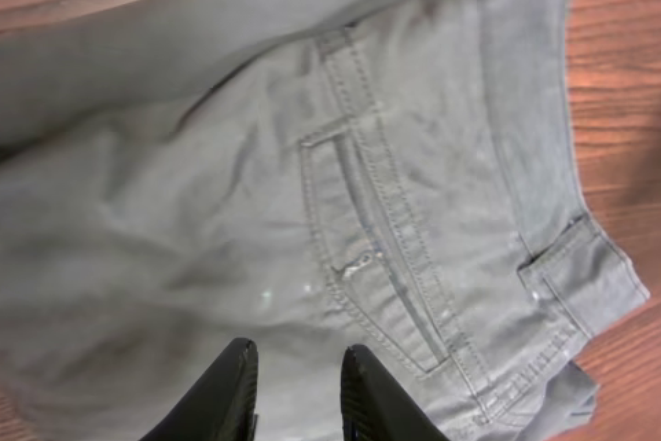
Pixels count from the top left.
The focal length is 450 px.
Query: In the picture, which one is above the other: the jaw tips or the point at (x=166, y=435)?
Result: the jaw tips
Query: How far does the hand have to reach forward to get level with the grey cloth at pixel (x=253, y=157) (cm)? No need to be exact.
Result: ~11 centimeters
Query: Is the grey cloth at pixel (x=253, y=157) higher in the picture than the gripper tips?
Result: yes
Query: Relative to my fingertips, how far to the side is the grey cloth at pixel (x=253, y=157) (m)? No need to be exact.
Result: left: 0.02 meters
